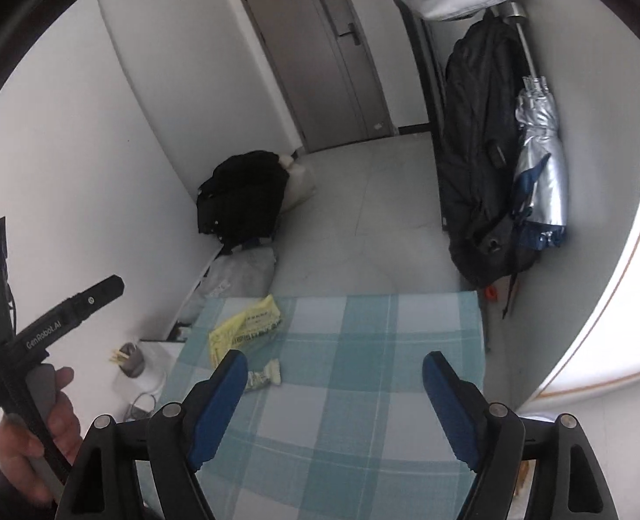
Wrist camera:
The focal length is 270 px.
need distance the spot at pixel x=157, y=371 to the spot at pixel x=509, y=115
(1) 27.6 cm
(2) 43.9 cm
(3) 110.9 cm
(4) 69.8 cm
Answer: 3
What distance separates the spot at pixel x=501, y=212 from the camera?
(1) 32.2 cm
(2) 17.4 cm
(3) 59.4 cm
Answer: 1
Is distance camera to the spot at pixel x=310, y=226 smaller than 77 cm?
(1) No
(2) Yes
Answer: 1
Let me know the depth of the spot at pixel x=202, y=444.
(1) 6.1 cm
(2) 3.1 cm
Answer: 1
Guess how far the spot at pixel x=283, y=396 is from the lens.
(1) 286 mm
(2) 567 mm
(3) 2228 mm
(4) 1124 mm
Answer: 1
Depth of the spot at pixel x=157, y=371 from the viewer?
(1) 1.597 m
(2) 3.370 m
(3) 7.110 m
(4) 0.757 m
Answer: 4
